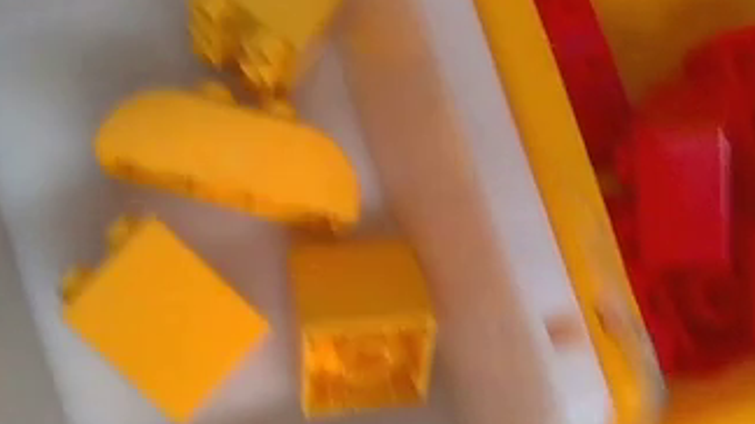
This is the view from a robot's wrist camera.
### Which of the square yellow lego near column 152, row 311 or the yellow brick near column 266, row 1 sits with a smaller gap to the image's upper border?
the yellow brick

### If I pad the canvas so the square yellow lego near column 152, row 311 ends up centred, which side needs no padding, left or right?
right

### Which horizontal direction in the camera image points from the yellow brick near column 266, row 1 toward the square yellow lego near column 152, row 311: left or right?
left

